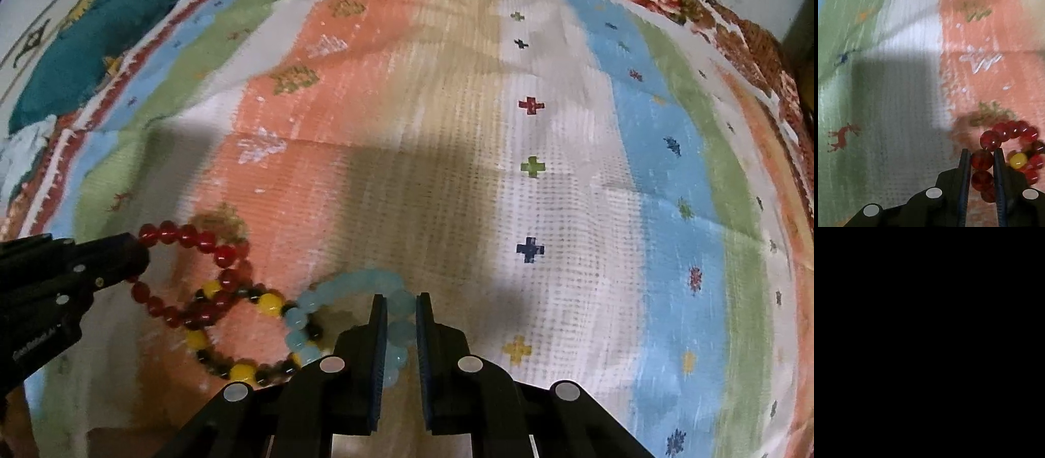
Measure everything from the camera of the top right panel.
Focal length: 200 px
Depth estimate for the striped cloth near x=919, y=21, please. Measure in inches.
Its depth is about 8.2in.
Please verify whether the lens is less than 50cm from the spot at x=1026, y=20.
Yep.
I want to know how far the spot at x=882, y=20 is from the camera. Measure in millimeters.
It's about 223mm away.
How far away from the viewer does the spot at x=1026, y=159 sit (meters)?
0.155m from the camera.
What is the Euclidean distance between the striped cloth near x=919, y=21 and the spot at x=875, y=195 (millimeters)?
Approximately 178mm.
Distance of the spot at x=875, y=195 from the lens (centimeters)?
Approximately 15.5cm.
